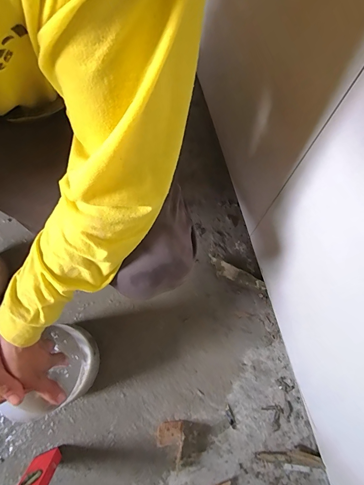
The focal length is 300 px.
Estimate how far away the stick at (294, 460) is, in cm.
56.1
